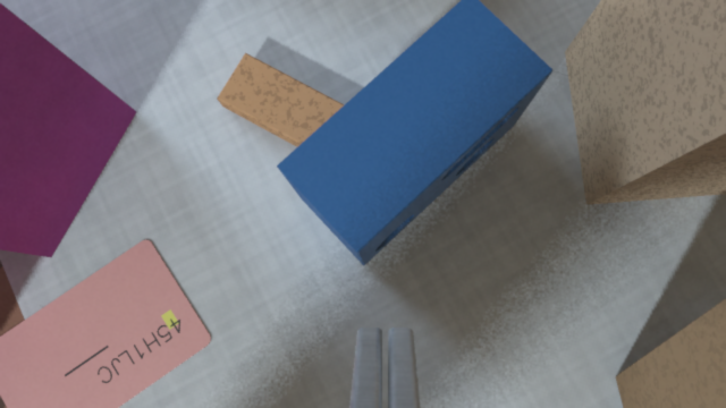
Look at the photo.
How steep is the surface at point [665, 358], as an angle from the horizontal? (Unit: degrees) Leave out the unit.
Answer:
90
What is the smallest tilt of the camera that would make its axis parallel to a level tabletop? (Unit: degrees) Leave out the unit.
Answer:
80
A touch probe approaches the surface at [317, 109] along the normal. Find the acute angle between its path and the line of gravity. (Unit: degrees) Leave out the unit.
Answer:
0
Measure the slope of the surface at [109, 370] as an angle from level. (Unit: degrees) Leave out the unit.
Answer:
0
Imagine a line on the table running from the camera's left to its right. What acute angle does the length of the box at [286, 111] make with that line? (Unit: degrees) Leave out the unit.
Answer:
29
